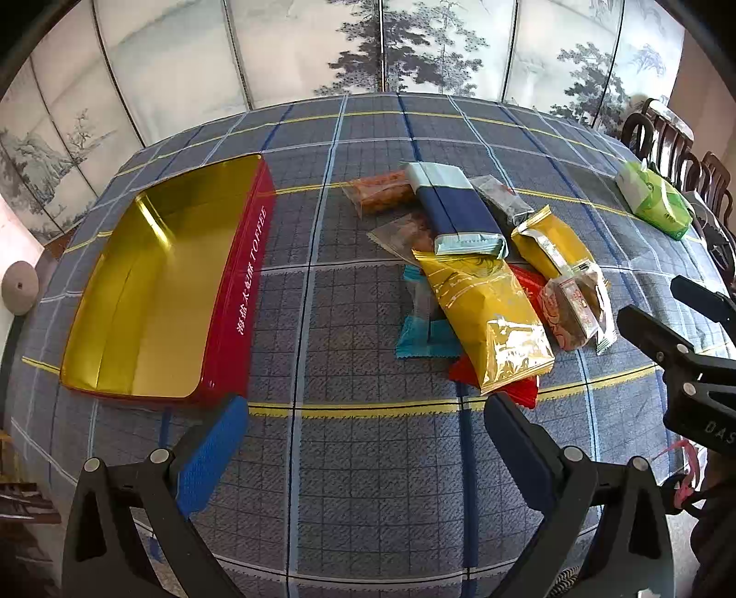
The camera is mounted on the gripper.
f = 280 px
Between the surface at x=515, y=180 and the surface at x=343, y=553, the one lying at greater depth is the surface at x=515, y=180.
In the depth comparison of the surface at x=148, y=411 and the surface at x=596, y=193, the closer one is the surface at x=148, y=411.
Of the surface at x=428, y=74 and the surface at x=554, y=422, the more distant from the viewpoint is the surface at x=428, y=74.
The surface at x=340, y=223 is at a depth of 9.3 in.
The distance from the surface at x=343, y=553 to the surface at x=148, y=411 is 6.7 in.
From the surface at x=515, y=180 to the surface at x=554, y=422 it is 10.4 in.
